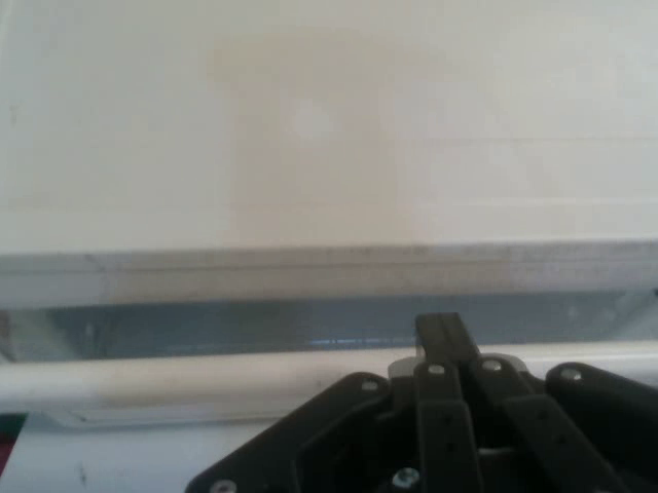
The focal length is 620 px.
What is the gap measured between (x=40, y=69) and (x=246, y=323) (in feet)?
0.98

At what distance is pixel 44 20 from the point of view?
12.02 inches

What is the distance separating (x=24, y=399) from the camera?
0.787 feet

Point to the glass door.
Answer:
(207, 327)

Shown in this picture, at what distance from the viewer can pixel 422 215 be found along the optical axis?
0.27 meters

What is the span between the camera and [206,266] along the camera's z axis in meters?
0.26

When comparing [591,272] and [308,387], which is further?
[591,272]

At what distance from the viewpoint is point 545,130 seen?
29.2 centimetres

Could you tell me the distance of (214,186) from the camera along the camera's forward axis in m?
0.27

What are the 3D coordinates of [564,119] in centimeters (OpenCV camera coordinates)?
(11.1, -6.0, 29.5)

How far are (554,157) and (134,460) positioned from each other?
400 millimetres

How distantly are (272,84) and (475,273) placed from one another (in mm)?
129

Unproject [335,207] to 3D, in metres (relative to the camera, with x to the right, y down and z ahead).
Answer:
(0.003, -0.016, 0.266)

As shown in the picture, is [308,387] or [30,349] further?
[30,349]

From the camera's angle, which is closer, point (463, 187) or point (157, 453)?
point (463, 187)

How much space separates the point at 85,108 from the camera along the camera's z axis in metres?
0.28

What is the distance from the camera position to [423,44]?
1.028ft

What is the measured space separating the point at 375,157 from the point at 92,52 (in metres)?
0.14

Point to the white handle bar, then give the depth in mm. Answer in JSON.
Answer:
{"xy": [153, 375], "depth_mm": 243}
